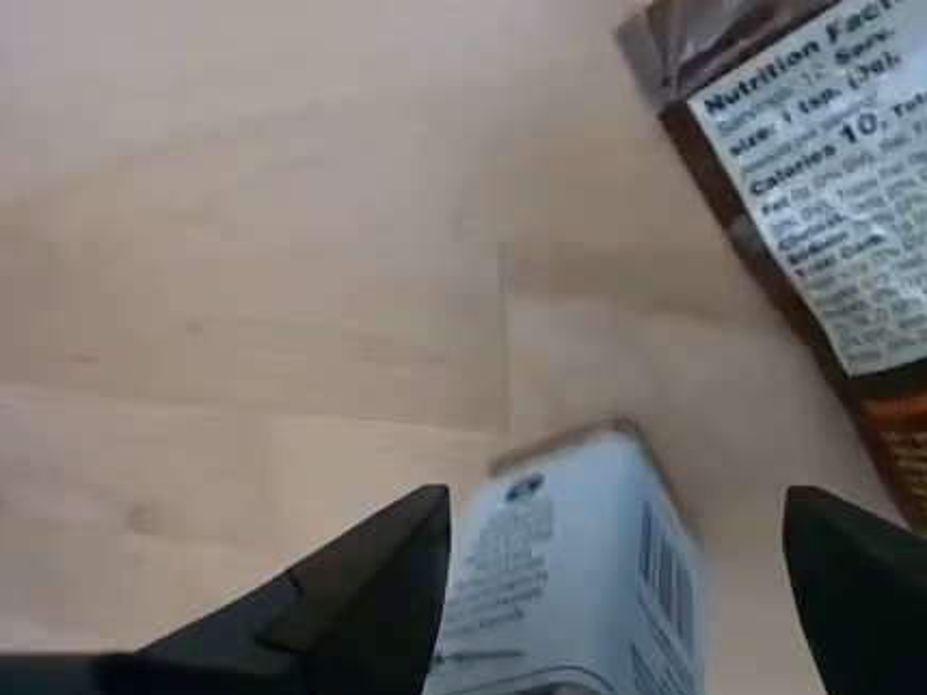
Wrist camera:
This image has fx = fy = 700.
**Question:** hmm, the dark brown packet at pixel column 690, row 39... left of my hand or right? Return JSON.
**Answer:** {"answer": "right"}

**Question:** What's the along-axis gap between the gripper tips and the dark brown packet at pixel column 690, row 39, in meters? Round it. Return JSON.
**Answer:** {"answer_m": 0.04}

